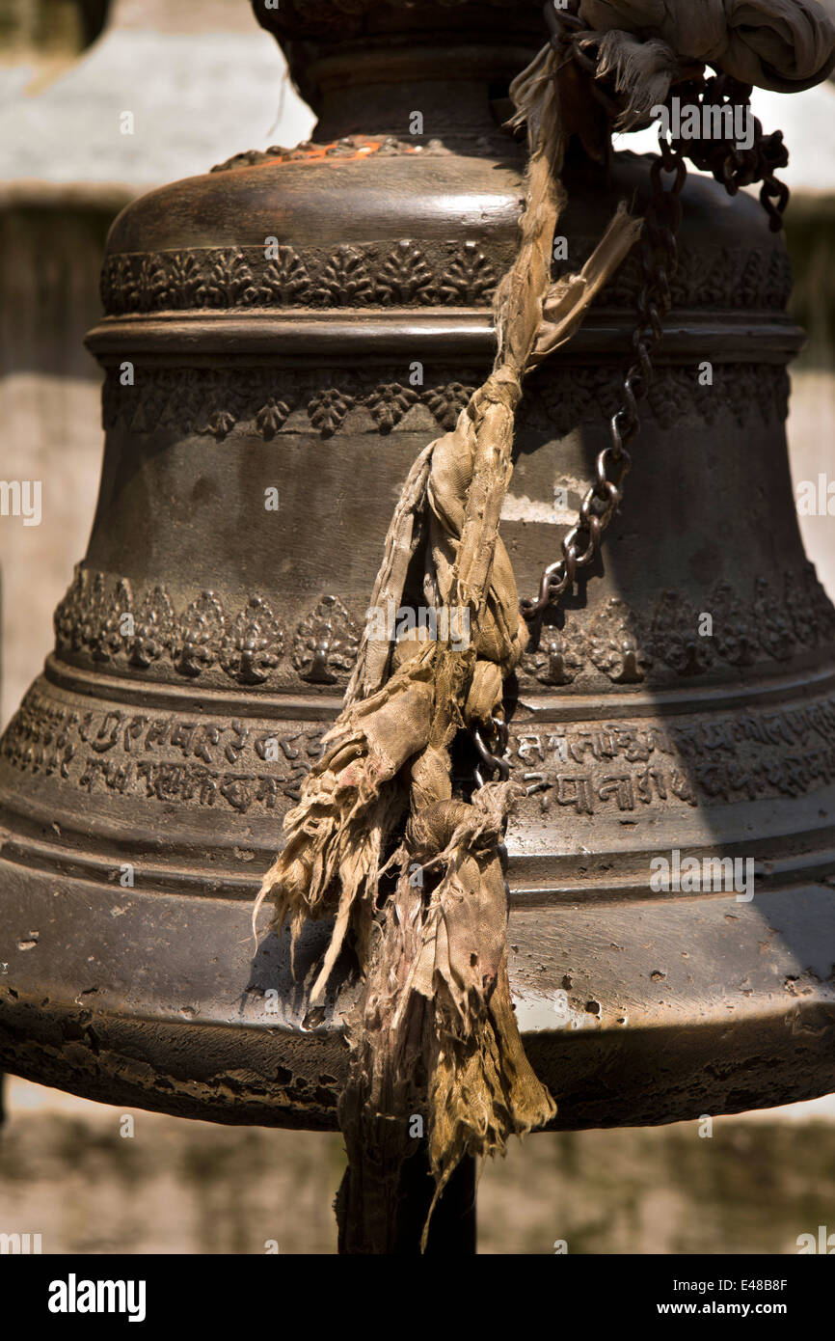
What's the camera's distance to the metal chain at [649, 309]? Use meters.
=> 1.047m
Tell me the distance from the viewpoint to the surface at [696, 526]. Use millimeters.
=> 1096mm
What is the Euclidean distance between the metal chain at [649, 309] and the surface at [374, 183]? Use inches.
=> 5.3in
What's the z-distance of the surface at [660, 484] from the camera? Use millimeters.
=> 1088mm
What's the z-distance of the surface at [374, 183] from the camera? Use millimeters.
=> 1070mm
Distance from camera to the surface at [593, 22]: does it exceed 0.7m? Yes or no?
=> yes
